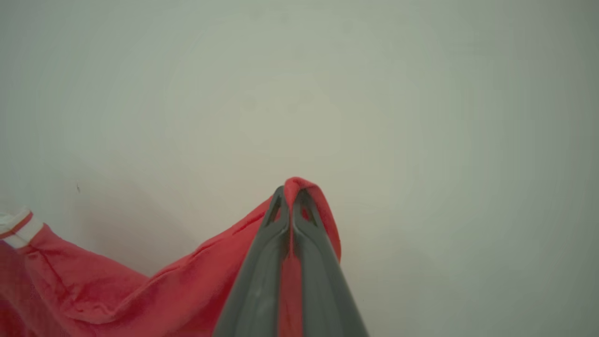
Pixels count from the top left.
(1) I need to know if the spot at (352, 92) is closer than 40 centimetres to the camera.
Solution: Yes.
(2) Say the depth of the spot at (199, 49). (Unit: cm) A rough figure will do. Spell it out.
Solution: Twenty-two centimetres.
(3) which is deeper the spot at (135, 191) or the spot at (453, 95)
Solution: The spot at (135, 191).
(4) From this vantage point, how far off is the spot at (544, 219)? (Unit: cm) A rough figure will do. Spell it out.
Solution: Twenty centimetres.
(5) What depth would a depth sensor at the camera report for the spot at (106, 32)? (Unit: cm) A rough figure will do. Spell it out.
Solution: Twenty-three centimetres.
